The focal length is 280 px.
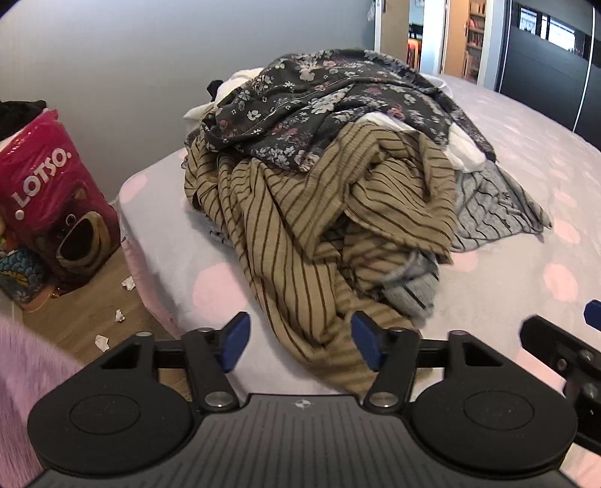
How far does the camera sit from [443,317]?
265 mm

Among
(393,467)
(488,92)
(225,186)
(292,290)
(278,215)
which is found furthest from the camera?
(488,92)

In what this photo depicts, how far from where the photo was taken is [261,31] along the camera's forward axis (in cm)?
126.2

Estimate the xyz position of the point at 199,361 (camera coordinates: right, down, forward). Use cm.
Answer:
(-3.2, 3.3, 7.6)

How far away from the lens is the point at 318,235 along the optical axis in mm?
303

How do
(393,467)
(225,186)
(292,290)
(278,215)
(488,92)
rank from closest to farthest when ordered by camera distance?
(393,467) → (292,290) → (278,215) → (225,186) → (488,92)

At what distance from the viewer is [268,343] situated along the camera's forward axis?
275mm

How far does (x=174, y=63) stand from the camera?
1112 mm

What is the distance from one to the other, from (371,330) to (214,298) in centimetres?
26.2

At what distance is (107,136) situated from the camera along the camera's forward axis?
1.109 metres

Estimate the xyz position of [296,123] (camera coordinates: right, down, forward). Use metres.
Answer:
(-0.013, -0.185, 0.376)

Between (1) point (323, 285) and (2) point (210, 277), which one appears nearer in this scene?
(1) point (323, 285)

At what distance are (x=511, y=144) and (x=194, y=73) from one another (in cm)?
149.2

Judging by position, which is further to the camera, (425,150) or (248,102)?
(248,102)

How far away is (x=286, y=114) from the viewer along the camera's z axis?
1.289 ft

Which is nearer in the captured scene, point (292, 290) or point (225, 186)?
point (292, 290)

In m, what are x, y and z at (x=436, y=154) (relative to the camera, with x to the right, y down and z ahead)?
(0.162, -0.119, 0.304)

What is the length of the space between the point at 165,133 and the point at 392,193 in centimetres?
148.0

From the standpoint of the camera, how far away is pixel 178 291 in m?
0.357

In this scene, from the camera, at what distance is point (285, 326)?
0.268 metres

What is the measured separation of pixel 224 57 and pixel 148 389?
1.697 metres

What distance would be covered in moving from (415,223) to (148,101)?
1.504 meters

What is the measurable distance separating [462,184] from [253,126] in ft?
1.074
